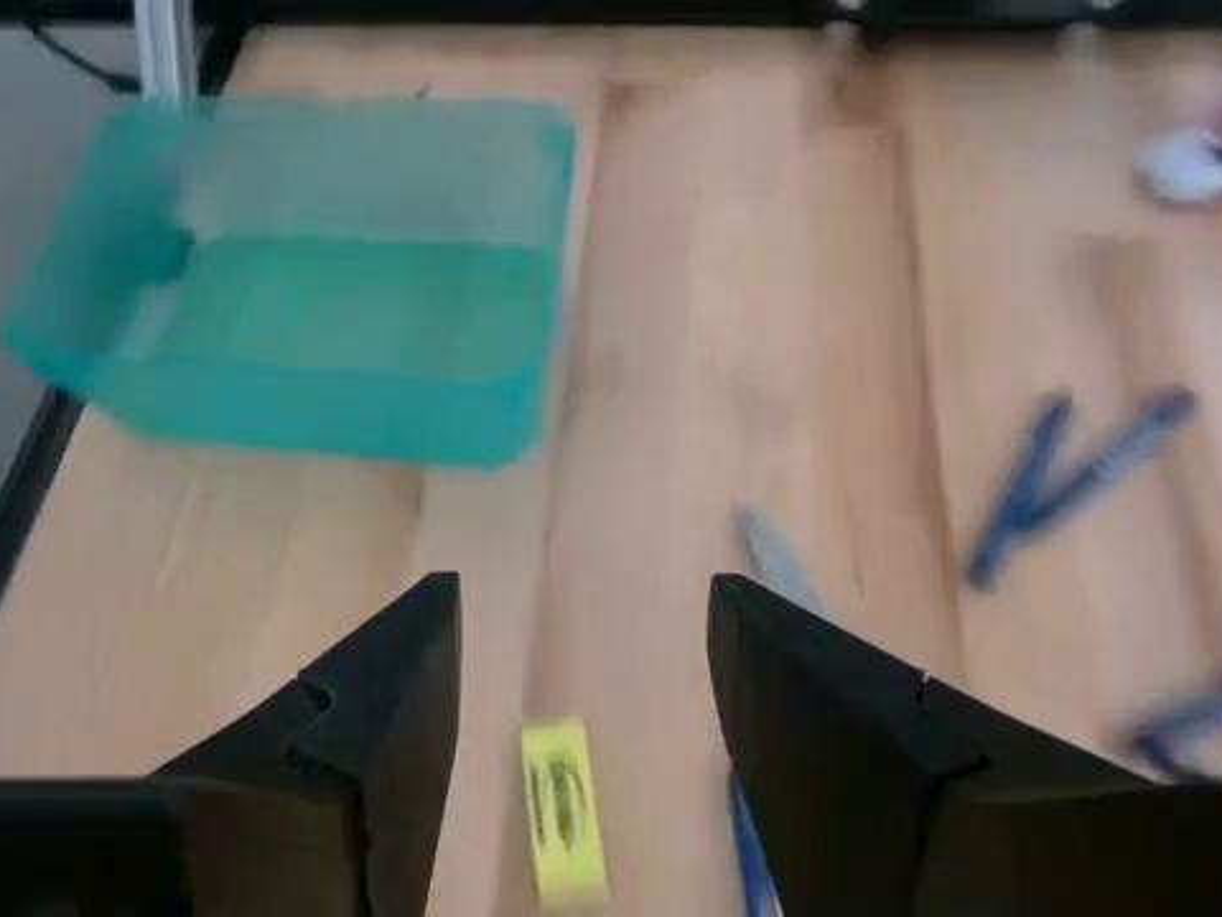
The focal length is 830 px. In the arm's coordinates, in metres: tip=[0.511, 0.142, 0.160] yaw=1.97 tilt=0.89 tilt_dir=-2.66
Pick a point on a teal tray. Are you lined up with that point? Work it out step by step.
Teal tray: pixel (322, 284)
Where the gripper would land if lowered vertically: (604, 796)
Gap right in the picture ≈ -0.111 m
Gap up in the picture ≈ 0.207 m
Picture right, in the arm's axes = (cos(yaw), sin(yaw)) = (cos(1.97), sin(1.97)) = (-0.389, 0.921)
Picture up, in the arm's axes = (-sin(yaw), cos(yaw)) = (-0.921, -0.389)
Move = gap right × picture right + gap up × picture up = -0.111 × (-0.389, 0.921) + 0.207 × (-0.921, -0.389) = (-0.147, -0.183) m
New position = tip + move = (0.511, 0.142) + (-0.147, -0.183) = (0.364, -0.041) m
Distance to move = √((-0.147)² + (-0.183)²) = 0.235 m
Lined up (within 0.02 m)? 0.235 ≥ 0.02, so no
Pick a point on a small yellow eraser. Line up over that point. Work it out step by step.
Small yellow eraser: pixel (561, 808)
Where the gripper would land if lowered vertically: (604, 796)
Gap right in the picture ≈ -0.013 m
Gap up in the picture ≈ -0.003 m
Picture right, in the arm's axes = (cos(yaw), sin(yaw)) = (cos(1.97), sin(1.97)) = (-0.389, 0.921)
Picture up, in the arm's axes = (-sin(yaw), cos(yaw)) = (-0.921, -0.389)
Move = gap right × picture right + gap up × picture up = -0.013 × (-0.389, 0.921) + (-0.003) × (-0.921, -0.389) = (0.008, -0.011) m
New position = tip + move = (0.511, 0.142) + (0.008, -0.011) = (0.519, 0.131) m
Distance to move = √(0.008² + (-0.011)²) = 0.014 m
Lined up to begin with (within 0.02 m)? 0.014 < 0.02, so yes
